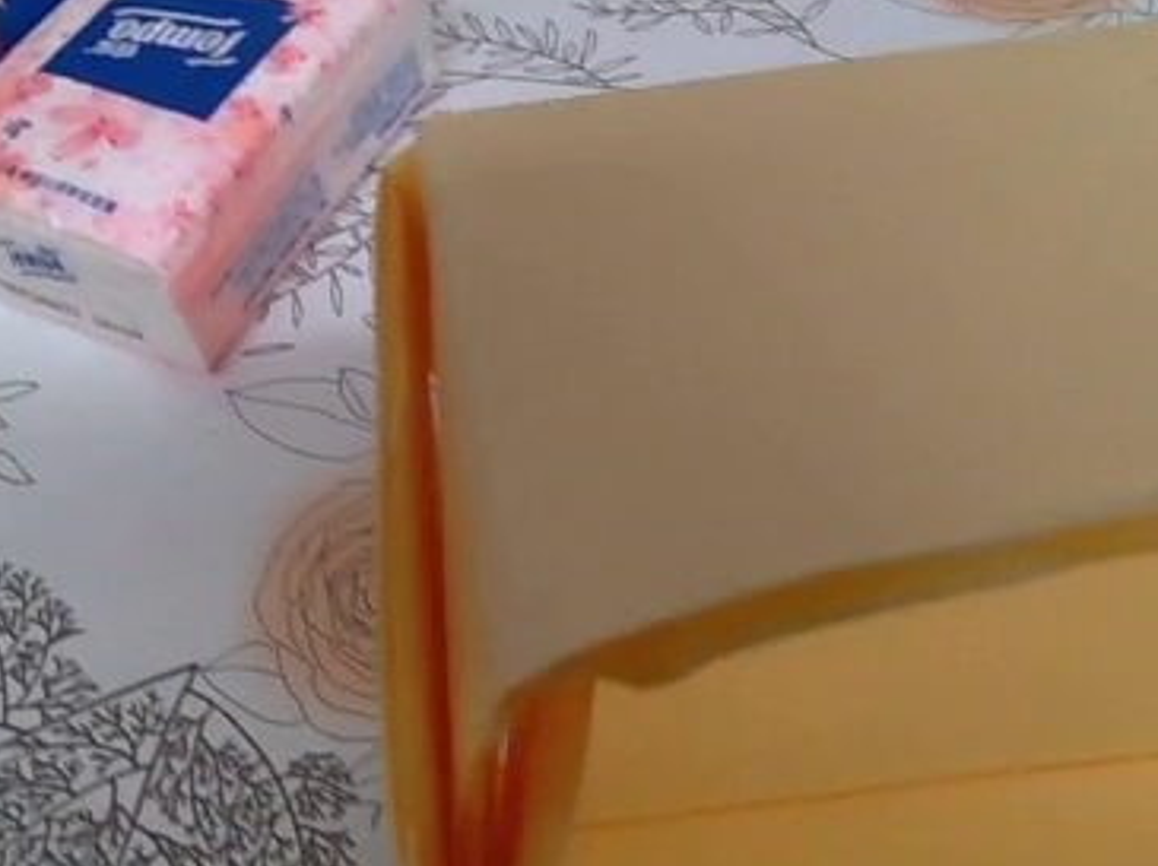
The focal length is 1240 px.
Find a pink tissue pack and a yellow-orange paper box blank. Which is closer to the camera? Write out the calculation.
Pink tissue pack: at (176, 131), depth ~ 17.8 cm
Yellow-orange paper box blank: at (924, 458), depth ~ 5.3 cm
Comparison: 5.3 < 17.8
Closer to the camera: yellow-orange paper box blank
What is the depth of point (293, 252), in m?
0.20
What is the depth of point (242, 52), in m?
0.19
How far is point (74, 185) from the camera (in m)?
0.17
